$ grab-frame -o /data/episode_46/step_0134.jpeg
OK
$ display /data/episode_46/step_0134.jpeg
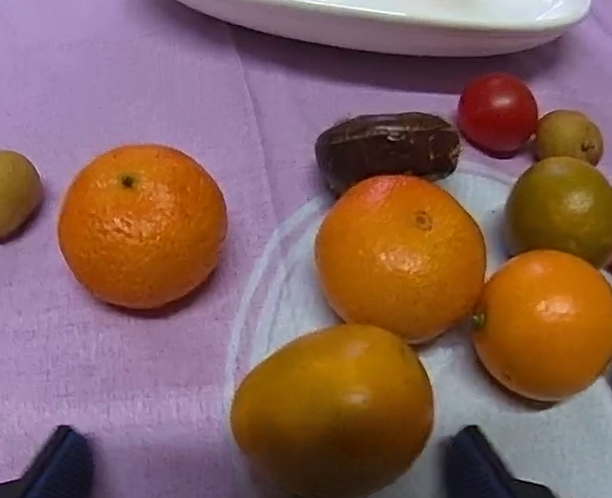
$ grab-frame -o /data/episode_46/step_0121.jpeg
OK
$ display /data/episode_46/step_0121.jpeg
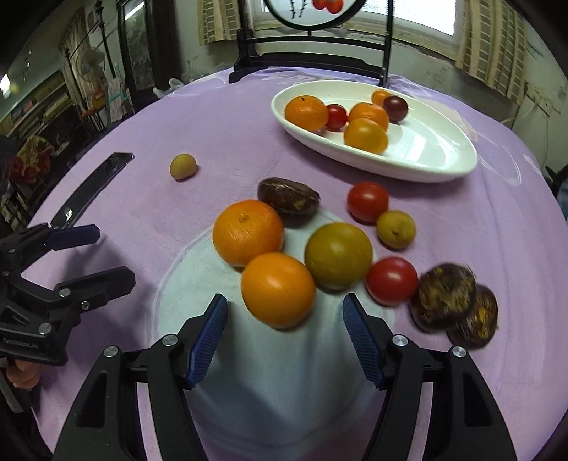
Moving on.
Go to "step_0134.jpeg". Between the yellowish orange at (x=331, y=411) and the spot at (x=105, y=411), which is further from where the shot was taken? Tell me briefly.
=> Farther: the spot at (x=105, y=411)
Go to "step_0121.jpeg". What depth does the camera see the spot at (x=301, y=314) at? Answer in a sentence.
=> It's about 10.2 cm away.
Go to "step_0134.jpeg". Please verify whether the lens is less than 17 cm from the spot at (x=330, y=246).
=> yes
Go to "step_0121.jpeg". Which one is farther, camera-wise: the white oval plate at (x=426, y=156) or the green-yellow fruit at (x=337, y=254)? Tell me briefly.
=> Looks like the white oval plate.
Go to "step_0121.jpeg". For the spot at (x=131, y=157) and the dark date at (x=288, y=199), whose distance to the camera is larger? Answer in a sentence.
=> The spot at (x=131, y=157) lies farther out.
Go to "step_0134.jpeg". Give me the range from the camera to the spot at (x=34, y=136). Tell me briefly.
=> Roughly 17.2 cm.
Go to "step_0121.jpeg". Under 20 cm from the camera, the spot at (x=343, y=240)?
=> yes
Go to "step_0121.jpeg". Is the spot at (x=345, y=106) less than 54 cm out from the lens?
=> yes
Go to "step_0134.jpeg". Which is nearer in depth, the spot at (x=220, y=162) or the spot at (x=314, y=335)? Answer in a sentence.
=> The spot at (x=314, y=335) is closer.
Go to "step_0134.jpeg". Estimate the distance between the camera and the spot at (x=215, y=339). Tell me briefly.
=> Roughly 13.1 cm.
